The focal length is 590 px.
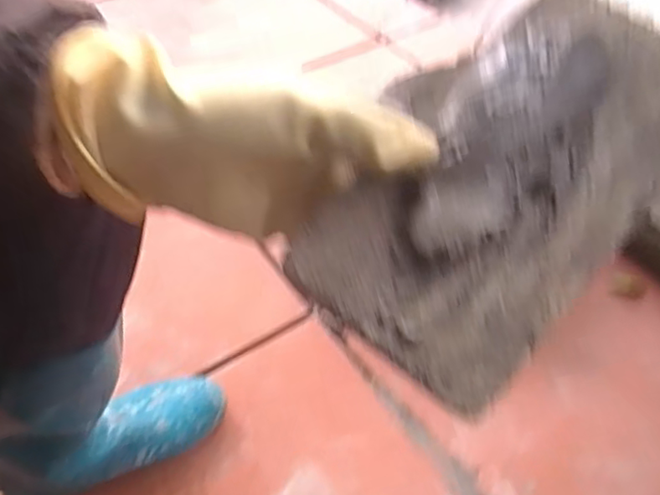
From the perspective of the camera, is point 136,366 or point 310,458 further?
point 136,366

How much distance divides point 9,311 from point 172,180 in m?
0.186

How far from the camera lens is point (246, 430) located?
0.653 m

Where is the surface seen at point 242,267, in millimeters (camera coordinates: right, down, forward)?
(-123, 28, 834)

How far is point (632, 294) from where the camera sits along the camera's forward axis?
77.3 cm

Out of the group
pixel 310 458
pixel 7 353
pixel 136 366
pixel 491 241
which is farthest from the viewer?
pixel 136 366

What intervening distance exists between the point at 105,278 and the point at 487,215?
24.9 centimetres

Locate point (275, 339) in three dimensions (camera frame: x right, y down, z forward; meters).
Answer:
(-0.068, 0.116, 0.742)

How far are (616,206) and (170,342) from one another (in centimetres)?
60.8

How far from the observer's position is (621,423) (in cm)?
64.6

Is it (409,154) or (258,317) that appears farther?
(258,317)

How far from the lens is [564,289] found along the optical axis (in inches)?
8.87

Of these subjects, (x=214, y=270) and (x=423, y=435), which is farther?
(x=214, y=270)

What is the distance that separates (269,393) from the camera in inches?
26.88

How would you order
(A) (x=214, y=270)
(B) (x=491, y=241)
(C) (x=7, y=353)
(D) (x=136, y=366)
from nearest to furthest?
(B) (x=491, y=241) → (C) (x=7, y=353) → (D) (x=136, y=366) → (A) (x=214, y=270)

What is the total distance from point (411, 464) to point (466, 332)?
1.481 ft

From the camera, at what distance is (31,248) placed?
0.339m

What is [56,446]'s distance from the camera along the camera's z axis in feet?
1.659

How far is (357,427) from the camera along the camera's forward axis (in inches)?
25.67

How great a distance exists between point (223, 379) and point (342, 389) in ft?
0.470

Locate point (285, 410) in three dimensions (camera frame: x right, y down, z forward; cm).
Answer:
(-5.1, 18.5, 66.7)

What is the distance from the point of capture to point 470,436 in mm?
645

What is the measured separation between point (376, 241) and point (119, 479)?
0.517 metres
